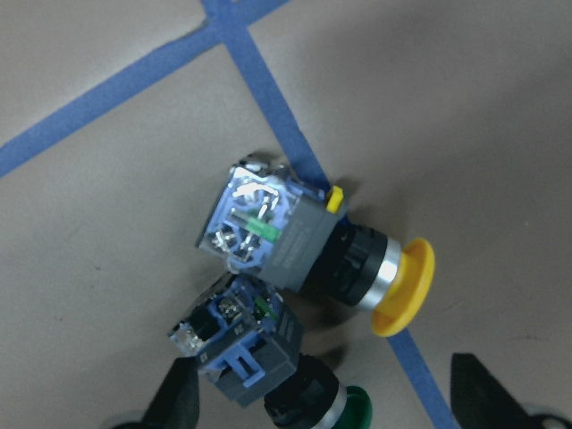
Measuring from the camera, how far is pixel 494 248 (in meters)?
0.165

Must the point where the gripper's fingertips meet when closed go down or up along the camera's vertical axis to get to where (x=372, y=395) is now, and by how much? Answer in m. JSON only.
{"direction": "down", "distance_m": 0.023}

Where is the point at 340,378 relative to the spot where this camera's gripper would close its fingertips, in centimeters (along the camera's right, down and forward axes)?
(1.1, 1.5, 2.4)

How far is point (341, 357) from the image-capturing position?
18.1 cm

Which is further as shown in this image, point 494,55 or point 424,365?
point 424,365

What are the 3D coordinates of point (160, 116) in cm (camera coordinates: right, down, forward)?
(-4.8, -3.7, 15.4)

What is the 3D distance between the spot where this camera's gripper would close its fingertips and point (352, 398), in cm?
2.7

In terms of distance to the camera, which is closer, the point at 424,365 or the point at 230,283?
the point at 230,283

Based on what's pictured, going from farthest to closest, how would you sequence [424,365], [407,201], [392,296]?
[424,365] → [407,201] → [392,296]

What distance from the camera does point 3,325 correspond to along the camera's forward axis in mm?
183

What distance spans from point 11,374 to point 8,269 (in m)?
0.054

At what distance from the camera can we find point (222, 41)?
14.6 centimetres

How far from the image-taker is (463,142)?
15.3 cm

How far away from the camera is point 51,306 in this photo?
17.9cm

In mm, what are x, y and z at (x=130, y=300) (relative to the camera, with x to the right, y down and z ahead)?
(-67, 36, 177)

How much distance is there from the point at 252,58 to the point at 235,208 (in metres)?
0.055

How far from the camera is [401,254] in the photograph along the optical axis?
14.4 cm

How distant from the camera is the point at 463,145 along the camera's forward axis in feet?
0.504

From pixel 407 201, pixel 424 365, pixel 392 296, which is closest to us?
pixel 392 296

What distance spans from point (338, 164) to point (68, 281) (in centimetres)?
12.3

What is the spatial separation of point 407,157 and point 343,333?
0.258 feet

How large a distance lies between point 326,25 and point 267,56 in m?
0.023

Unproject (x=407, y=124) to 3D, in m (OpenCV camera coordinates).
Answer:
(0.044, -0.034, 0.152)

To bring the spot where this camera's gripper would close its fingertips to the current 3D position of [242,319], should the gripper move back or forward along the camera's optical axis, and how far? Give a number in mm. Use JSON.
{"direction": "back", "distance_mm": 19}

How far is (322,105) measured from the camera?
151mm

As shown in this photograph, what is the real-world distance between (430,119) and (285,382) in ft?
0.356
